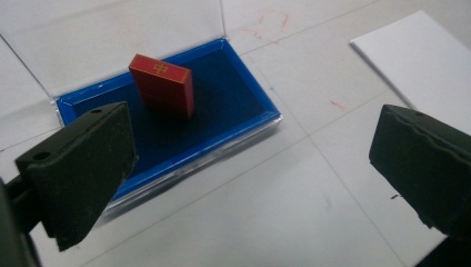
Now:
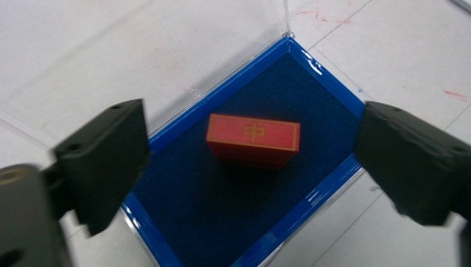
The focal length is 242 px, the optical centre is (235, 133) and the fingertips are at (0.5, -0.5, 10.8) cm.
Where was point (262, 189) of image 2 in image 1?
[172, 132]
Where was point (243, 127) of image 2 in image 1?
[154, 64]
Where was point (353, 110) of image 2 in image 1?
[257, 96]
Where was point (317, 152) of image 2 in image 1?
[220, 116]
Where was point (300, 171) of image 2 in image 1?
[203, 126]
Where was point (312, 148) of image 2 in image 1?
[218, 112]
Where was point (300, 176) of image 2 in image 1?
[202, 129]
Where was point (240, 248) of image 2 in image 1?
[144, 167]
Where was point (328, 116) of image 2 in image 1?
[236, 94]
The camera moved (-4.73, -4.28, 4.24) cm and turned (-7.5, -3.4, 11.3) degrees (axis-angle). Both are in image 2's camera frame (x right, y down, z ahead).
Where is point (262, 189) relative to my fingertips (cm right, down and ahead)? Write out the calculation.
Match in image 1: (172, 132)
Lens distortion: small
With the camera's turn undone = (172, 132) rotated by (7.5, 3.4, -11.3) degrees = (185, 111)
Parallax in y = 111 - 189 = -78 px
Pixels from centre = 111 - 133 = -22 px
Depth = (focal length × move down - pixels from centre × move ahead) / parallax = (242 × (-4.28) - (-22) × 4.24) / (-78) = (-1035.76 - (-93.28)) / (-78) = -942.48 / (-78) = 12.1 cm
Right of the camera = (x - centre x) × depth / focal length = (262 - 235) × 12.1 / 242 = 1.3 cm
Down from the camera = (y - centre y) × depth / focal length = (189 - 133) × 12.1 / 242 = 2.8 cm
From the fingertips = (right, down, depth) - fingertips = (1.3, 2.8, 12.1) - (0.5, -0.5, 10.8) = (0.8, 3.3, 1.3) cm
Between the fingers? no
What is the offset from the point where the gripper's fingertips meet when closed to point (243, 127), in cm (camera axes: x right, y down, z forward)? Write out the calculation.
Match in image 1: (154, 64)
Lens distortion: small
With the camera's turn undone = (154, 64) rotated by (7.5, 3.4, -11.3) degrees = (151, 47)
Parallax in x = 151 - 243 = -92 px
Pixels from centre = 151 - 235 = -84 px
Depth = (focal length × move right - pixels from centre × move ahead) / parallax = (242 × (-4.73) - (-84) × 4.24) / (-92) = (-1144.66 - (-356.16)) / (-92) = -788.5 / (-92) = 8.6 cm
Right of the camera = (x - centre x) × depth / focal length = (243 - 235) × 8.6 / 242 = 0.3 cm
Down from the camera = (y - centre y) × depth / focal length = (127 - 133) × 8.6 / 242 = -0.2 cm
From the fingertips = (right, down, depth) - fingertips = (0.3, -0.2, 8.6) - (0.5, -0.5, 10.8) = (-0.2, 0.3, -2.2) cm
Between the fingers? yes
